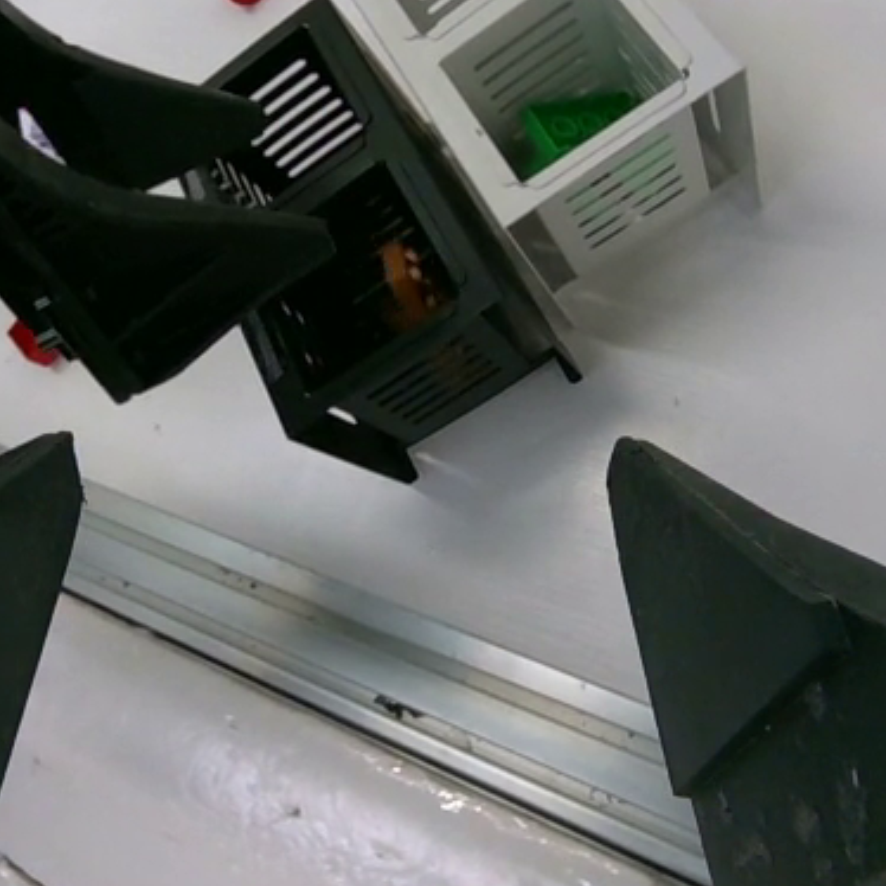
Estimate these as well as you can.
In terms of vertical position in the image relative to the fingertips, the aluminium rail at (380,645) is further down.
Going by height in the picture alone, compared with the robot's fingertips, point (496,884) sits lower.
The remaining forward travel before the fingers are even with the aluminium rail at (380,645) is 10.8 cm.
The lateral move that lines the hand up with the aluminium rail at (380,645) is 0.7 cm right.
